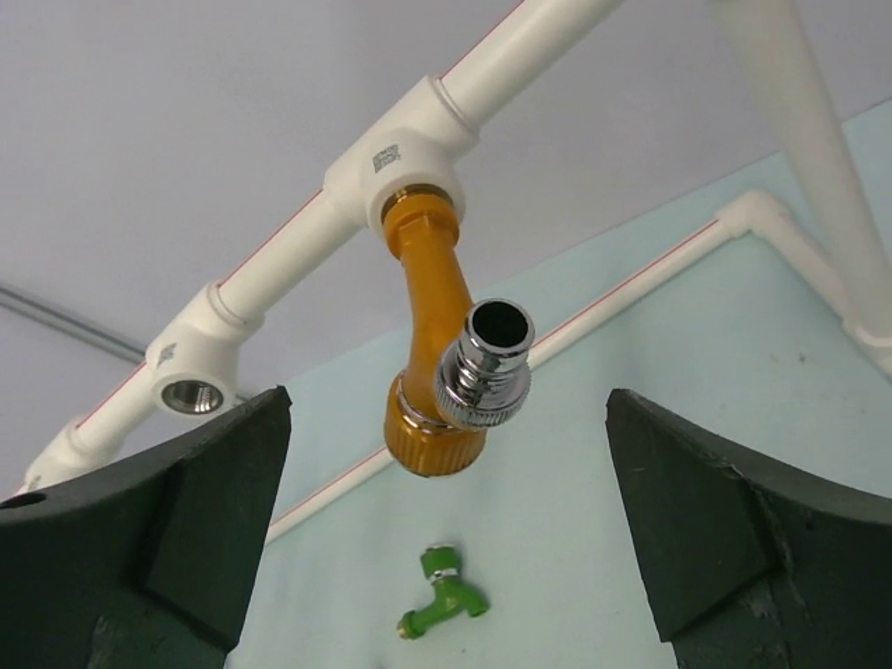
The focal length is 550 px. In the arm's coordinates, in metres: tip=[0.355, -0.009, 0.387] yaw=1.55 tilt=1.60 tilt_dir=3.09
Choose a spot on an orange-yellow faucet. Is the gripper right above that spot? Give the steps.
Orange-yellow faucet: pixel (423, 286)
Spot straight below the gripper: (447, 399)
Offset right in the picture ≈ -0.003 m
Offset up in the picture ≈ 0.040 m
Picture right, in the arm's axes = (cos(yaw), sin(yaw)) = (cos(1.55), sin(1.55)) = (0.021, 1.000)
Picture up, in the arm's axes = (-sin(yaw), cos(yaw)) = (-1.000, 0.021)
Move = offset right · picture right + offset up · picture up = -0.003 · (0.021, 1.000) + 0.040 · (-1.000, 0.021) = (-0.040, -0.002) m
Target = tip + move = (0.355, -0.009) + (-0.040, -0.002) = (0.315, -0.011) m
Length of the move = √((-0.040)² + (-0.002)²) = 0.040 m
Lined up (within 0.02 m)? 0.040 ≥ 0.02, so no
